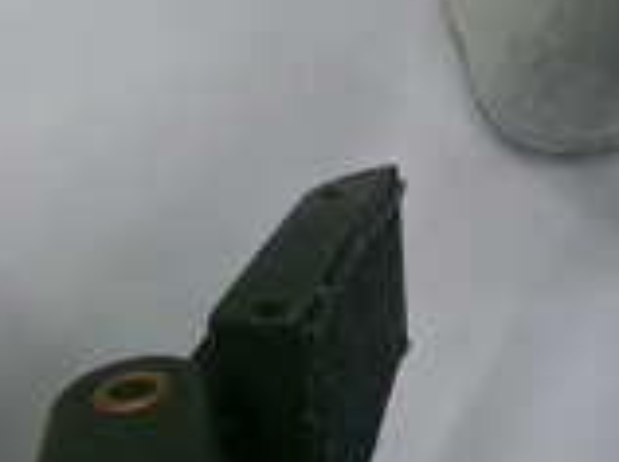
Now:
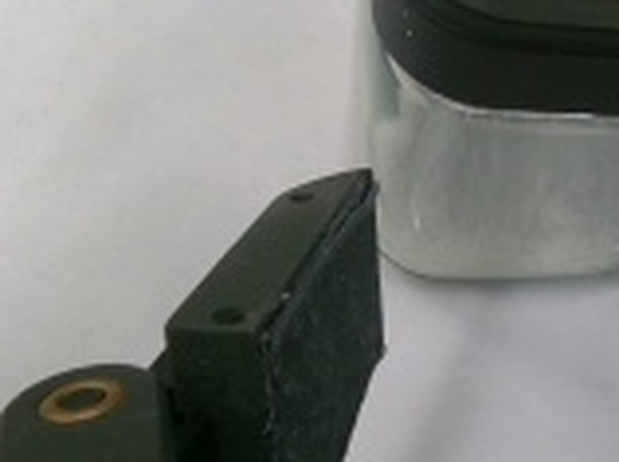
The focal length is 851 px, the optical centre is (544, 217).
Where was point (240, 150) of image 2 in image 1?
[289, 44]
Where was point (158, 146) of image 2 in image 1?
[216, 35]
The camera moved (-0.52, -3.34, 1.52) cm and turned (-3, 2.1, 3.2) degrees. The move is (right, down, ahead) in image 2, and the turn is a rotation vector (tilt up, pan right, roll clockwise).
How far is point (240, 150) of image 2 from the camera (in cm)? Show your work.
Same point in image 1: (289, 44)
Lens distortion: small
Without the rotation = (289, 44) rotated by (3, -2.1, -3.2) degrees = (241, 11)
Parallax in y = 11 − 150 = -139 px
Pixels from centre = 11 − 217 = -206 px
Depth = (focal length × move down − pixels from centre × move ahead) ÷ parallax = (851 × (-3.34) − (-206) × 1.52) ÷ (-139) = (-2842.34 − (-313.12)) ÷ (-139) = -2529.22 ÷ (-139) = 18.2 cm
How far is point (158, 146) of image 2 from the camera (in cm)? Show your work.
Same point in image 1: (216, 35)
Lens distortion: small
Without the rotation = (216, 35) rotated by (3, -2.1, -3.2) degrees = (164, 5)
Parallax in y = 5 − 146 = -141 px
Pixels from centre = 5 − 217 = -212 px
Depth = (focal length × move down − pixels from centre × move ahead) ÷ parallax = (851 × (-3.34) − (-212) × 1.52) ÷ (-141) = (-2842.34 − (-322.24)) ÷ (-141) = -2520.1 ÷ (-141) = 17.9 cm
